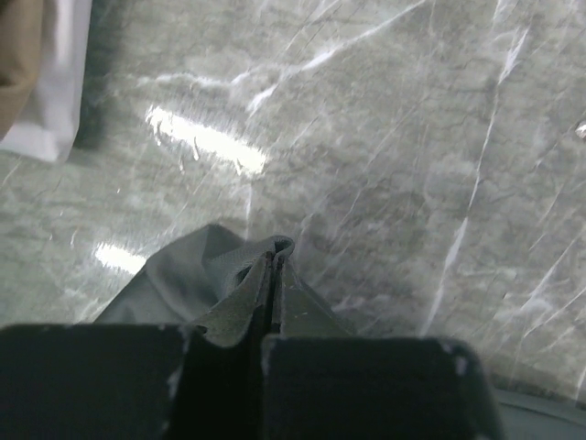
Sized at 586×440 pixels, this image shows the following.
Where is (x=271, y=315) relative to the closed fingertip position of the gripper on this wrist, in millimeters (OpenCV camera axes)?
(1, 6, -57)

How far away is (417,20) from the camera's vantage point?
0.197 metres

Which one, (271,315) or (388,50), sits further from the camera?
(388,50)

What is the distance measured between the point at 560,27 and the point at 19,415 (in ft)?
0.892

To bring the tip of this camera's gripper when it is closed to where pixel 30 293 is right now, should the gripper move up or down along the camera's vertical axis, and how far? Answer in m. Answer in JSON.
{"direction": "down", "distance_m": 0.026}

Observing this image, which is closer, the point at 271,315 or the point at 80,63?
the point at 271,315

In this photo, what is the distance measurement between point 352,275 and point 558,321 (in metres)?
0.134

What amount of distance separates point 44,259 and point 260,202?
0.440ft

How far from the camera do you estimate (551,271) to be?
0.713 feet

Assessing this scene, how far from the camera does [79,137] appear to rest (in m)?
0.203

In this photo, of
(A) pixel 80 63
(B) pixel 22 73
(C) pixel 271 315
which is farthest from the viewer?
(A) pixel 80 63

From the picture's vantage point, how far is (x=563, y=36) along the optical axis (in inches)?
7.83

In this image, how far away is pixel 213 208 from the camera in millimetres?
209

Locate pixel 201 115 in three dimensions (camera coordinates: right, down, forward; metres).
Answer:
(-0.051, -0.061, 0.202)

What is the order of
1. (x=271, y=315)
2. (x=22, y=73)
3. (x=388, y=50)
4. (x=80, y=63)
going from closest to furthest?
(x=271, y=315), (x=22, y=73), (x=80, y=63), (x=388, y=50)

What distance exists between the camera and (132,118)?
7.94 inches

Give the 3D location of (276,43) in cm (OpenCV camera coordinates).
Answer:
(-0.8, -9.9, 19.7)

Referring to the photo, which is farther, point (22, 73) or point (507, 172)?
point (507, 172)

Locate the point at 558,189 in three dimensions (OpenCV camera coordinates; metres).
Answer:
(0.159, -0.020, 0.210)

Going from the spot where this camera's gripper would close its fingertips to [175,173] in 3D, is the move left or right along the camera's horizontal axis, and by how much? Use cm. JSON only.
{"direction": "left", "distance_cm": 6.1}

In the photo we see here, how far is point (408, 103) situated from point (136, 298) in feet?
0.626

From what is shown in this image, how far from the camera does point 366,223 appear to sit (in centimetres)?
21.2

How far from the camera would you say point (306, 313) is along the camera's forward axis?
88mm

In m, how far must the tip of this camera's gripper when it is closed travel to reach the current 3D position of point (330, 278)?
0.074

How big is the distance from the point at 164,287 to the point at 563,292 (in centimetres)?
24.1

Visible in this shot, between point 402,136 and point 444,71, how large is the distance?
42 millimetres

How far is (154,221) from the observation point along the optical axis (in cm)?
21.0
